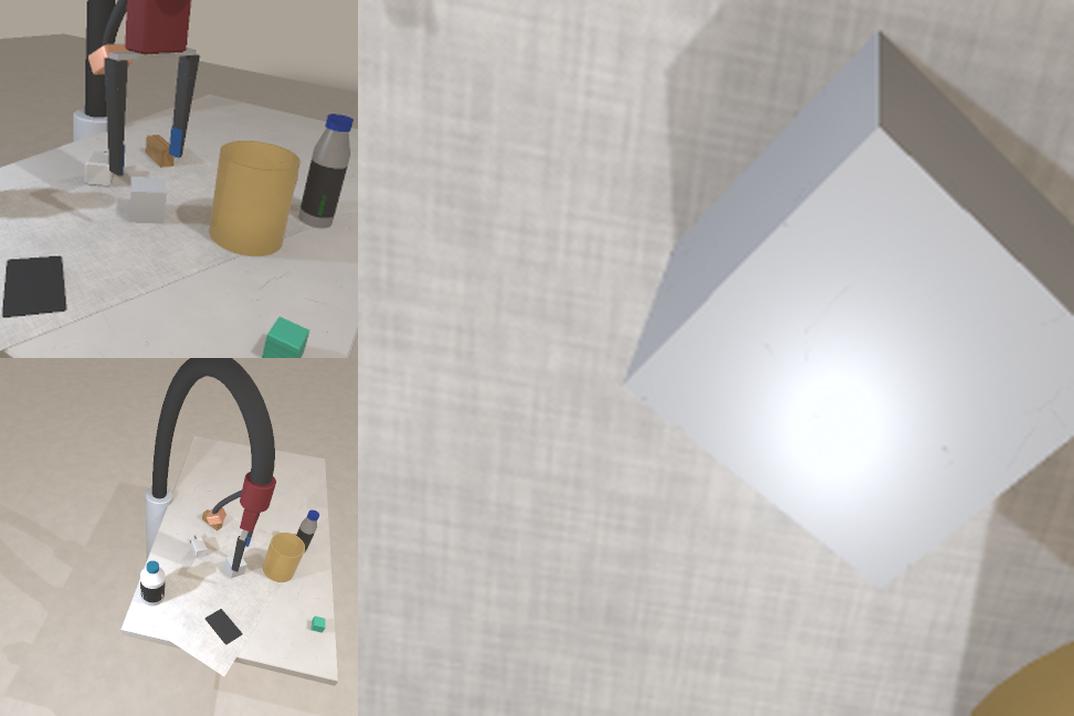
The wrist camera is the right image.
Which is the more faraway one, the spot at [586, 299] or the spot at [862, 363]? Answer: spot at [586, 299]
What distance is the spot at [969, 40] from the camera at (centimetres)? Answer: 16.3
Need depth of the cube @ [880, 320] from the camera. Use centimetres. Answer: 13.7
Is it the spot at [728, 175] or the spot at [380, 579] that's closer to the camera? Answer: spot at [728, 175]
